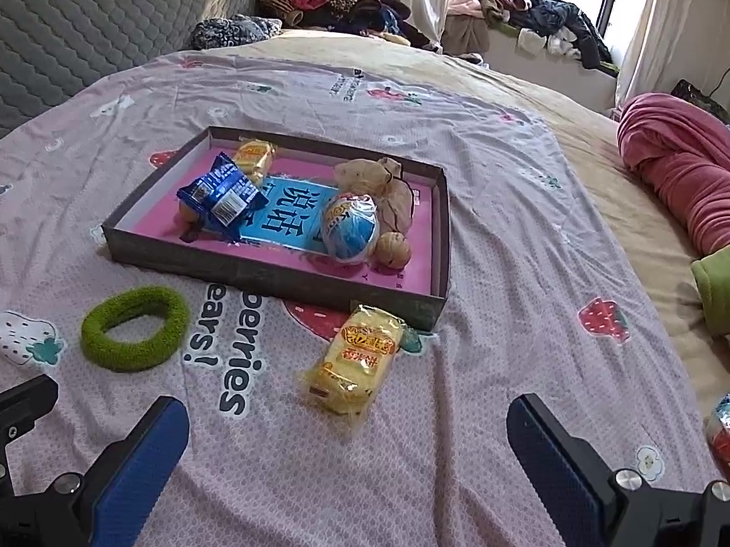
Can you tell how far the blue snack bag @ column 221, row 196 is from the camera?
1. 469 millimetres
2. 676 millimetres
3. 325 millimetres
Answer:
3
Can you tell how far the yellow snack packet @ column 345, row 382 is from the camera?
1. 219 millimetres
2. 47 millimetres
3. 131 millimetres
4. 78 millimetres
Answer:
1
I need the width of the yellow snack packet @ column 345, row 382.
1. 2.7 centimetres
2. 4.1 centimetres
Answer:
2
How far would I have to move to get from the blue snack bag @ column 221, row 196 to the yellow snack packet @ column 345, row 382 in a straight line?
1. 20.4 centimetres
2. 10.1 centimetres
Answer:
1
